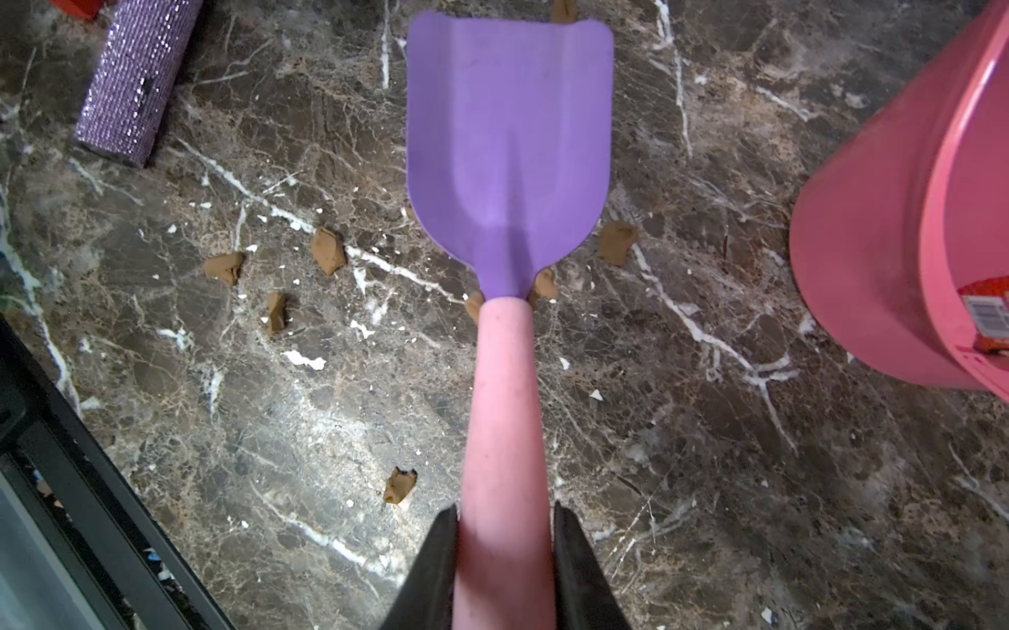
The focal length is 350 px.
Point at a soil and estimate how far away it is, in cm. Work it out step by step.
Pixel: (327, 250)
Endpoints: (315, 230), (341, 267)
Apparent size = √((341 − 315)² + (267 − 230)²) = 45 px
True size ≈ 3.1 cm
Depth = focal length × true size / apparent size = 350 × 3.1 / 45 = 24.1 cm
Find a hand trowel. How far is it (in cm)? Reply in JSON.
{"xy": [508, 137], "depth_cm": 12.2}
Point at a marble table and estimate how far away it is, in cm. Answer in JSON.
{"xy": [710, 437], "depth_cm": 22.3}
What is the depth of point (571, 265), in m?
0.247
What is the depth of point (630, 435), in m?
0.226
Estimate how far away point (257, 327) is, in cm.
25.5
